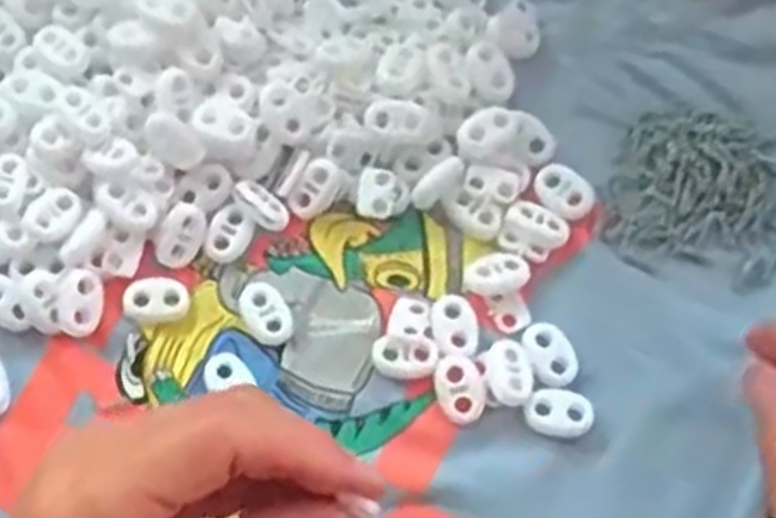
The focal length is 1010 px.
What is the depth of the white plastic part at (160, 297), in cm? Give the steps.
Edges: (122, 300), (190, 300)
Actual size ≈ 2.3 cm
Apparent size = 190 - 122 = 68 px
Depth = focal length · actual size / apparent size = 1010 · 2.3 / 68 = 34.2 cm
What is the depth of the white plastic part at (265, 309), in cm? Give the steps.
Edges: (265, 282), (265, 345)
Actual size ≈ 2.2 cm
Apparent size = 345 - 282 = 63 px
Depth = focal length · actual size / apparent size = 1010 · 2.2 / 63 = 35.3 cm
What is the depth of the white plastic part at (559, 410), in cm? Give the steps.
Edges: (523, 413), (594, 413)
Actual size ≈ 2.4 cm
Apparent size = 594 - 523 = 71 px
Depth = focal length · actual size / apparent size = 1010 · 2.4 / 71 = 34.1 cm
